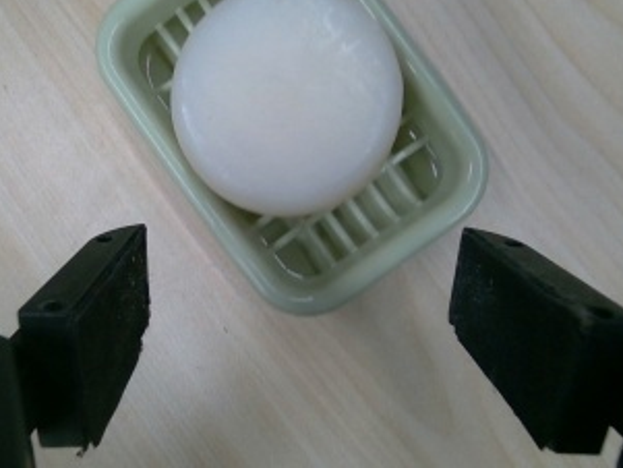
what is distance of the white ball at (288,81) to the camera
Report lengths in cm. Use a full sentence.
From the lens, the white ball at (288,81) is about 11.8 cm away.
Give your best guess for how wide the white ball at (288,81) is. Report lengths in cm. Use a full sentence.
The real-world width of the white ball at (288,81) is close to 6.2 cm.
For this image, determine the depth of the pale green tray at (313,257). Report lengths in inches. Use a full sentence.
The pale green tray at (313,257) is at a depth of 6.2 in.
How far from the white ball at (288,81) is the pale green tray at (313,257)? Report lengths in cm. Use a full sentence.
The real-world distance between the pale green tray at (313,257) and the white ball at (288,81) is approximately 6.5 cm.
